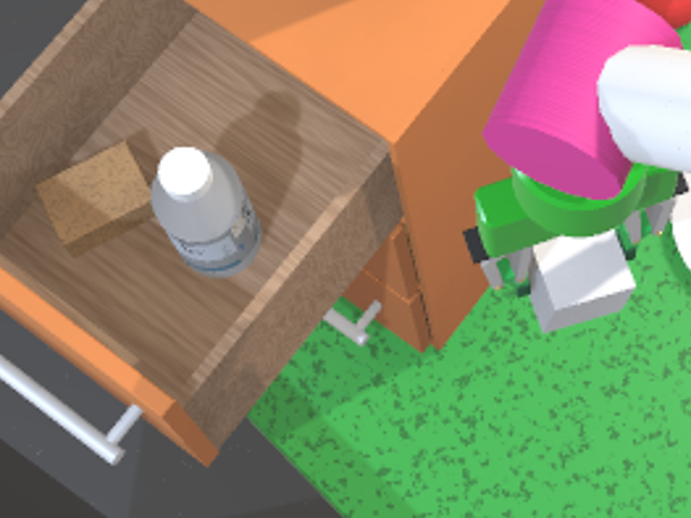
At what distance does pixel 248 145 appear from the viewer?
1230 millimetres

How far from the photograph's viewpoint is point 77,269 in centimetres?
121.6

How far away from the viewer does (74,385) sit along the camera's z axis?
7.878 feet

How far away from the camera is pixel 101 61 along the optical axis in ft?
3.903

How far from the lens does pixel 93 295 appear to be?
120.9 centimetres

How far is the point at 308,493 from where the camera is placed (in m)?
2.327

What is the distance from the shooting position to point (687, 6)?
151.6 cm

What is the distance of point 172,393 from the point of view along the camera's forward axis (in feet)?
3.487

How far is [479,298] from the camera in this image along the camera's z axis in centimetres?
151.1
